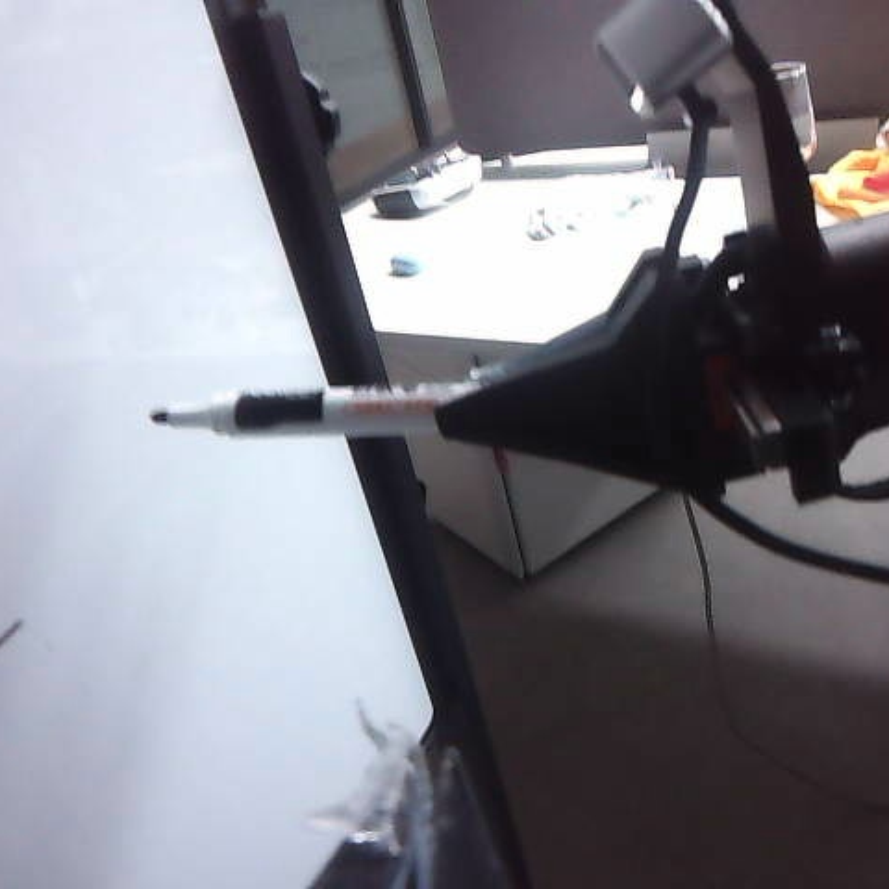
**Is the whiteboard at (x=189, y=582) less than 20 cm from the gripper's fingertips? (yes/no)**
No

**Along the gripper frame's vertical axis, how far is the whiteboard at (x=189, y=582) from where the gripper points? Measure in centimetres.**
Down: 17.3 cm

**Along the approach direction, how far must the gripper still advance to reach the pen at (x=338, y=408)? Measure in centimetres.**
16.8 cm

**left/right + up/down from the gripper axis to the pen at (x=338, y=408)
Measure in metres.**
Left: 0.045 m / down: 0.036 m

